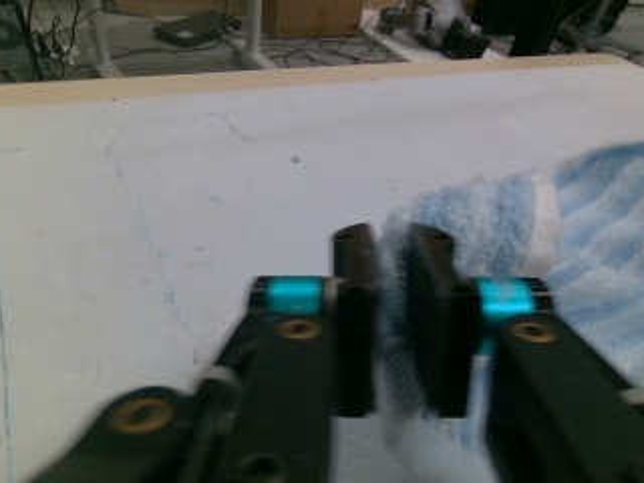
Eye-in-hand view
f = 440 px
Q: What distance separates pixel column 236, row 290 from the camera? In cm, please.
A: Around 17.7 centimeters
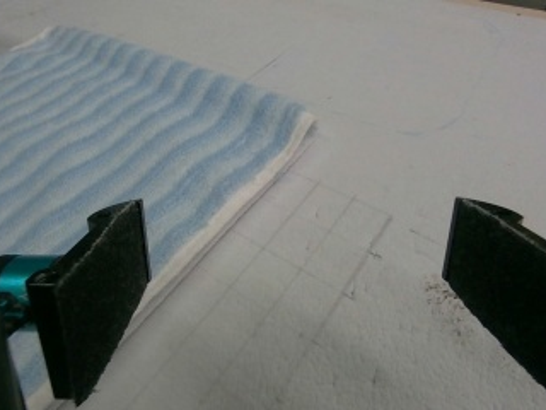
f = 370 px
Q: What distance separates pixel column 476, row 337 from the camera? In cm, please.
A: Around 13.7 centimeters
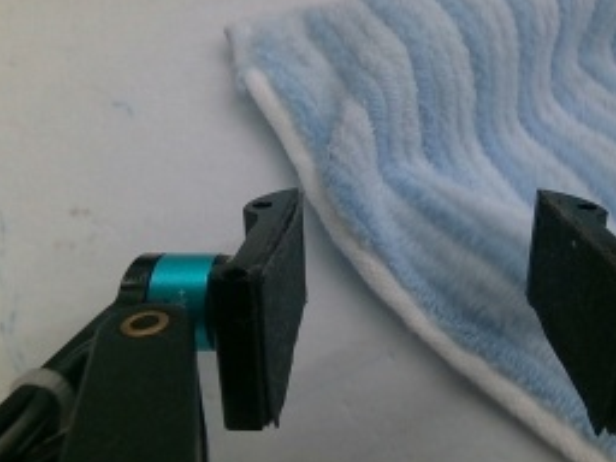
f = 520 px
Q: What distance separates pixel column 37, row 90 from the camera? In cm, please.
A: Around 15.0 centimeters
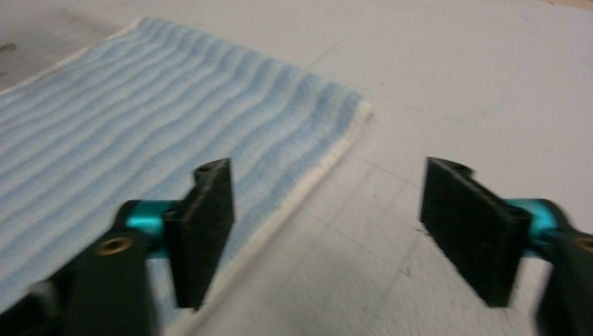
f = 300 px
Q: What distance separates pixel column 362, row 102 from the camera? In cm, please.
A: Around 19.9 centimeters
